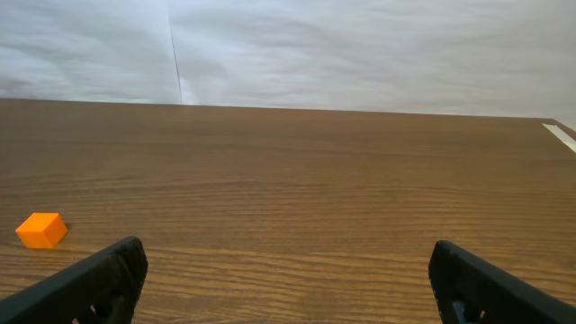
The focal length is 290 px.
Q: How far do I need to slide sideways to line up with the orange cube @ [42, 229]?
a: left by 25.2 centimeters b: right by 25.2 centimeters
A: a
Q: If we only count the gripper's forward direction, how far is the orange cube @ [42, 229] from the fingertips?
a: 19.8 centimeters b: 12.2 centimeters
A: b
